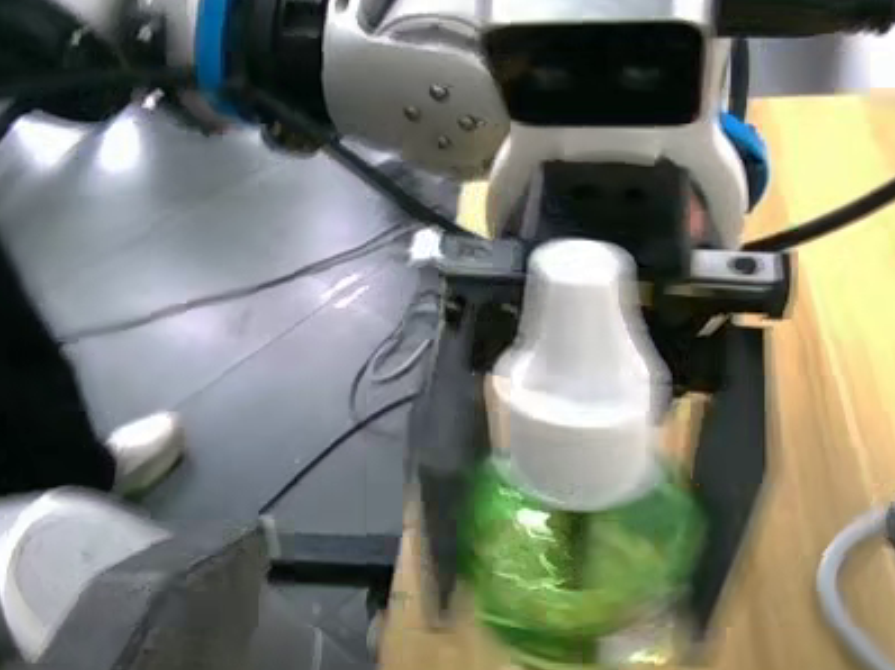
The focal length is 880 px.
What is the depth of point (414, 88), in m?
0.253
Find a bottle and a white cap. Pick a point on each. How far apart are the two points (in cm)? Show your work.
Bottle: at (583, 527), depth: about 14.4 cm
White cap: at (583, 381), depth: about 12.7 cm
Offset in the image plane: about 2.3 cm
Depth offset = 14.4 - 12.7 = 1.7 cm
Total distance = sqrt(offset in the image plane^2 + depth offset^2) = sqrt(2.3^2 + 1.7^2) = 2.9 cm
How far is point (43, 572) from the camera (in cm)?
37.5
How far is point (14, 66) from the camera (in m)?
0.263
